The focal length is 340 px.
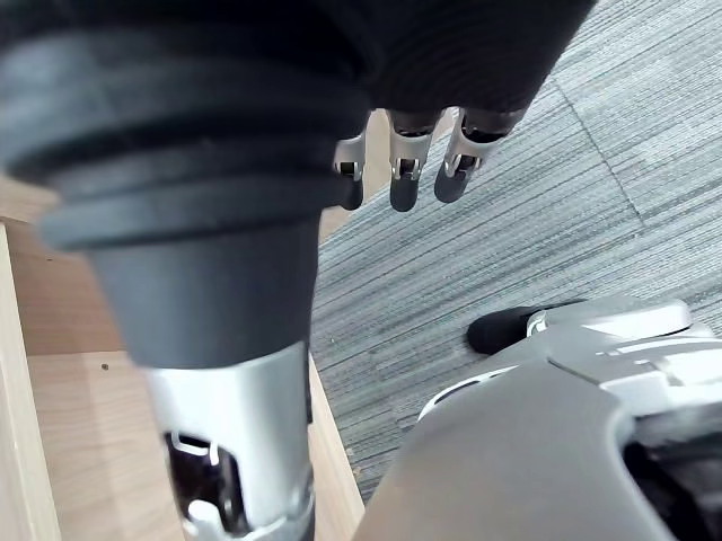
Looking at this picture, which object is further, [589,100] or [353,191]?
[589,100]

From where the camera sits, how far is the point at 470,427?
0.104m

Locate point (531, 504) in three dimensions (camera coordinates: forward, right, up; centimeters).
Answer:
(6.7, 3.6, -4.4)

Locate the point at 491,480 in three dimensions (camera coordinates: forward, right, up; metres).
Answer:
(0.079, 0.033, -0.046)

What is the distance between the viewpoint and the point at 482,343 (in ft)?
1.794

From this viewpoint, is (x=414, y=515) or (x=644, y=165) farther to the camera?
(x=644, y=165)

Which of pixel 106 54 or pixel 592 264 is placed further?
pixel 592 264

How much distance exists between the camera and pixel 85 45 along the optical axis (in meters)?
0.037

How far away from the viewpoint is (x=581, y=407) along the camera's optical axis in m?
0.088

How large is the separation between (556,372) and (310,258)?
0.097 m

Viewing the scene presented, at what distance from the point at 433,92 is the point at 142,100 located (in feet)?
0.201

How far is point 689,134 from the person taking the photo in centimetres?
46.9

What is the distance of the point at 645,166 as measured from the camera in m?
0.486

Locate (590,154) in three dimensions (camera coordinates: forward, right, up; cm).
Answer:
(51.4, 36.6, 19.7)

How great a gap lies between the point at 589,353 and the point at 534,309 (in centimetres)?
43.1

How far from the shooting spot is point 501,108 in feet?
0.295

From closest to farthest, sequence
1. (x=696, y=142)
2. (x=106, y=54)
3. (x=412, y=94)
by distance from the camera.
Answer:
1. (x=106, y=54)
2. (x=412, y=94)
3. (x=696, y=142)

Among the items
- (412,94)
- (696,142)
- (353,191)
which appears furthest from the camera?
(696,142)

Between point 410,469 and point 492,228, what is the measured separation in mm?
526

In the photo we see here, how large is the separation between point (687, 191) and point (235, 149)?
2.145 feet

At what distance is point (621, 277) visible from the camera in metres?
0.487

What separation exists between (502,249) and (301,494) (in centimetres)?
56.0

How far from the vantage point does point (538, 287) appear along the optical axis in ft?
1.727
